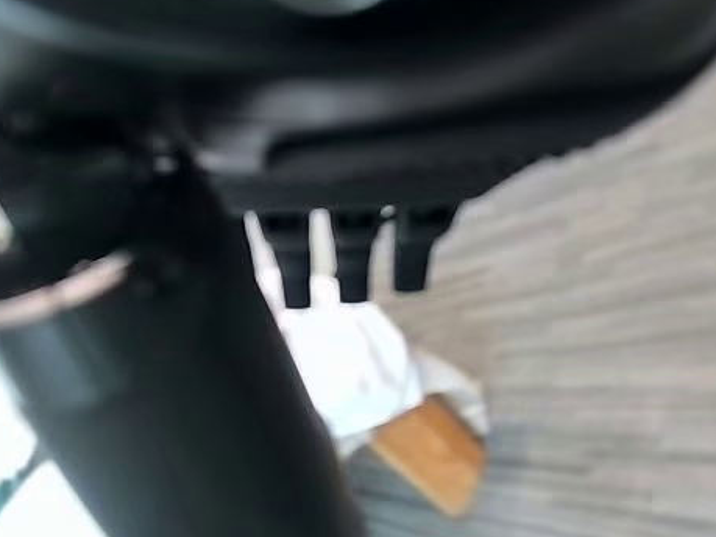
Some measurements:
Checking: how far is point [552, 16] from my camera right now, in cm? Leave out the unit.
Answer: 4.7
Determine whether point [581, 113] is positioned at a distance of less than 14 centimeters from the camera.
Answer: Yep.
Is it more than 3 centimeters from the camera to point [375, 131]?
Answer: Yep.
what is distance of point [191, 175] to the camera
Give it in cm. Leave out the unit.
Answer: 6.1
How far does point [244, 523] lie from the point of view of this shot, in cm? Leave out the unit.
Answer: 6.4
